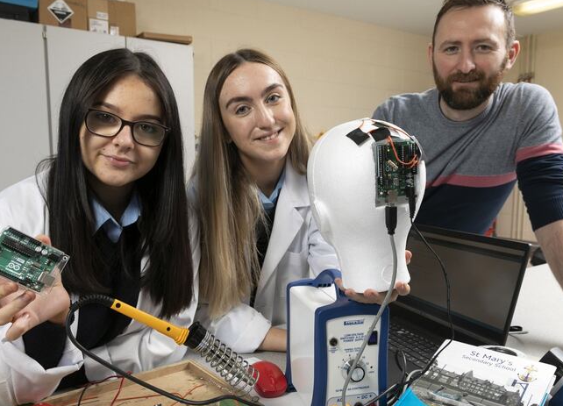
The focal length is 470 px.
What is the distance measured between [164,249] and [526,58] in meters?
5.42

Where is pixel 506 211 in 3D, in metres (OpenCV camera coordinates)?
(2.70, 0.10, 5.48)

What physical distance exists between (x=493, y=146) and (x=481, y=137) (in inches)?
2.1

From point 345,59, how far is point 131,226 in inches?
160

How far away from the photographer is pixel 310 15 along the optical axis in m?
4.51

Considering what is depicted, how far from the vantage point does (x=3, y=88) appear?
9.15 feet

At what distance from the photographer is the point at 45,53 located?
2.87 m

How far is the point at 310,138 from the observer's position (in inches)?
60.9

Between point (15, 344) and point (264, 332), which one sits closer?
point (15, 344)

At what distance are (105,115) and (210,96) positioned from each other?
39cm

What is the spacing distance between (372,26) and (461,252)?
173 inches

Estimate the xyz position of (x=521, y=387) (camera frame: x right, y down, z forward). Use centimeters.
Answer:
(41, 31, 77)

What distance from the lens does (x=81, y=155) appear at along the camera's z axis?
105cm

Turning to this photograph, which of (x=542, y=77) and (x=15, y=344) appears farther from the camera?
(x=542, y=77)

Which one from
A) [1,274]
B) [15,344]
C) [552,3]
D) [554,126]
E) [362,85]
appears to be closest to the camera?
[1,274]

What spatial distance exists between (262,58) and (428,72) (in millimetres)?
4626

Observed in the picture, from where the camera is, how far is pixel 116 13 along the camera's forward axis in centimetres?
311

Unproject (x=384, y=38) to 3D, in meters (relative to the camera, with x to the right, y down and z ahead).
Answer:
(1.12, -1.78, 5.08)

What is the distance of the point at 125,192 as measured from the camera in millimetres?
1188

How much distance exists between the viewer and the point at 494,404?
29.4 inches

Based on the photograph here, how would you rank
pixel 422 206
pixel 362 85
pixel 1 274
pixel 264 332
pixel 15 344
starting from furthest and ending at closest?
pixel 362 85 → pixel 422 206 → pixel 264 332 → pixel 15 344 → pixel 1 274

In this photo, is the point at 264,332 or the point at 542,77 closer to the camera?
the point at 264,332

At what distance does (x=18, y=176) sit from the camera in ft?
9.34
